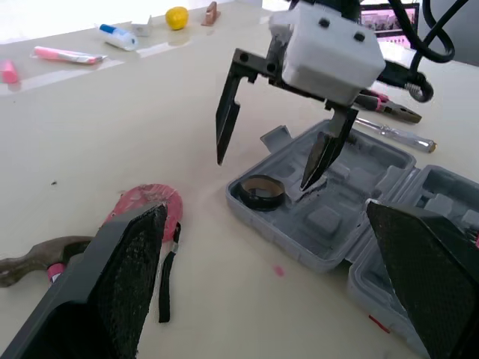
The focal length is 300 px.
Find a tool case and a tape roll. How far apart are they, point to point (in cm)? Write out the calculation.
Tool case: at (322, 227), depth: about 24.6 cm
Tape roll: at (262, 192), depth: about 27.0 cm
Offset across the image: about 5.6 cm
Depth offset = 27.0 - 24.6 = 2.4 cm
Distance = sqrt(offset across the image^2 + depth offset^2) = sqrt(5.6^2 + 2.4^2) = 6.1 cm
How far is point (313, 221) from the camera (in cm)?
25.1
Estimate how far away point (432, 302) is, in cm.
7.0
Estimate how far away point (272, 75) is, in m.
0.208
